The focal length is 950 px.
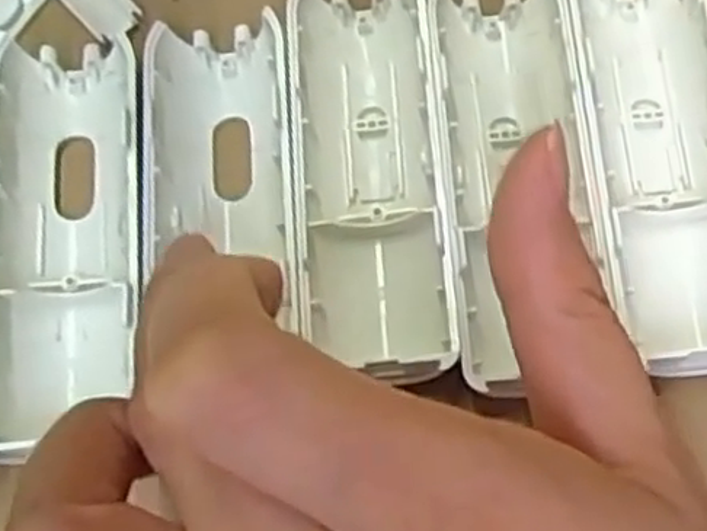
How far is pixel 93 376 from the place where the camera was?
0.215 m

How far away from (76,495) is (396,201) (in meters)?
0.106

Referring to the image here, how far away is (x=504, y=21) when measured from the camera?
0.227 meters

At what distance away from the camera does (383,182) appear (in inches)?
8.77

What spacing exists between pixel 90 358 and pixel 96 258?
0.076ft

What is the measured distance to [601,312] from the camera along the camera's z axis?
0.148 meters

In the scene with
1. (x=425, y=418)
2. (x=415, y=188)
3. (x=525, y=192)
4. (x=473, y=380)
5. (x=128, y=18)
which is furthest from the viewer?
(x=128, y=18)

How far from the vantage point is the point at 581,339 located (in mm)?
147

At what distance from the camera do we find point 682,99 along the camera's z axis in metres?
0.217

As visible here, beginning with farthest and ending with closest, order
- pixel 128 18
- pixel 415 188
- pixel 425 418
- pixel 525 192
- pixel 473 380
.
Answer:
pixel 128 18 → pixel 415 188 → pixel 473 380 → pixel 525 192 → pixel 425 418

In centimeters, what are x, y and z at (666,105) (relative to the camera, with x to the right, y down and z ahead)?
(7.4, -3.8, 21.8)

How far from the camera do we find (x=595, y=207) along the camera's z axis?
200mm

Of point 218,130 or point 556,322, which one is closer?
point 556,322

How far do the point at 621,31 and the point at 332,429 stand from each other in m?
0.146

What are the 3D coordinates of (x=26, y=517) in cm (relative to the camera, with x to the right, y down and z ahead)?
(-4.3, 3.3, 13.1)

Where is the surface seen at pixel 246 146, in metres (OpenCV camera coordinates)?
(-0.026, -0.029, 0.229)

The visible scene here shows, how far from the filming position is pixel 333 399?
0.122 metres

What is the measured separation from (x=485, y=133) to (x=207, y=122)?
6.7cm

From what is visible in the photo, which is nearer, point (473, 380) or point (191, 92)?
point (473, 380)

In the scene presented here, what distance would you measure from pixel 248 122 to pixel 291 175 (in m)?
0.028

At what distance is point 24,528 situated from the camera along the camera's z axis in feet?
0.425

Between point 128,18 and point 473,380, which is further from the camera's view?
point 128,18
